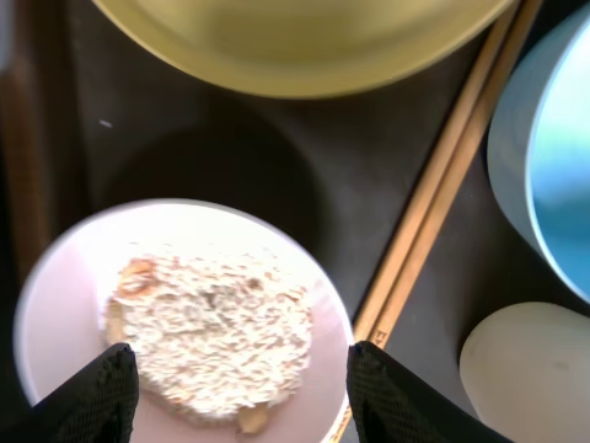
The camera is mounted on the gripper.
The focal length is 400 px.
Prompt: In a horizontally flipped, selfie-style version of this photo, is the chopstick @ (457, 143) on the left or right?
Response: Left.

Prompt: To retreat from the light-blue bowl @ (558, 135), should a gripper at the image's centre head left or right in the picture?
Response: Left.

